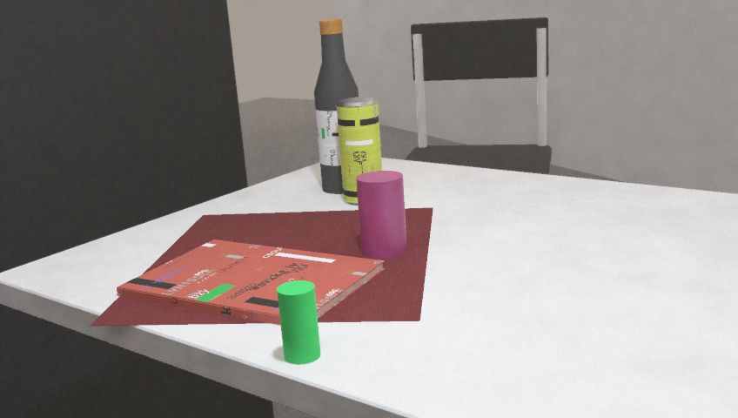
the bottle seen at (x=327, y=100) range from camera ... 42.1 inches.
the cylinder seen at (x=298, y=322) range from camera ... 24.4 inches.
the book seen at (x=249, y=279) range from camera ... 31.1 inches.
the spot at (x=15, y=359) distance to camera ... 46.7 inches.
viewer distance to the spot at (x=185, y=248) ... 36.3 inches.
